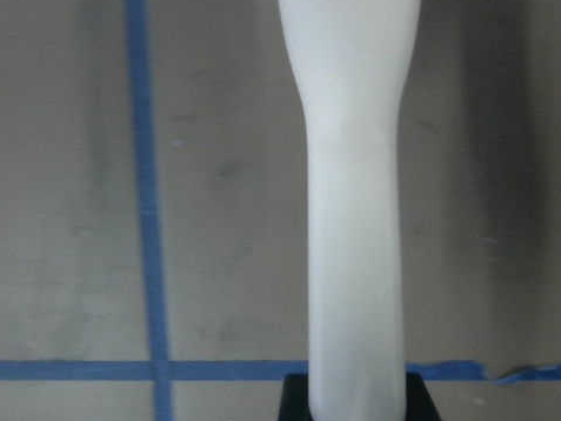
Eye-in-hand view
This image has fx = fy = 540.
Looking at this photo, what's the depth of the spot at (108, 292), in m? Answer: 0.268m
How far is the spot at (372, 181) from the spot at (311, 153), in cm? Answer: 1.8cm
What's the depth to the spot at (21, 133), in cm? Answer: 26.5cm
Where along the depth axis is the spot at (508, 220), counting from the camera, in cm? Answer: 24.1cm
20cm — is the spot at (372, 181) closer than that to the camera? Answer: yes
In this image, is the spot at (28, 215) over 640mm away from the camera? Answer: no
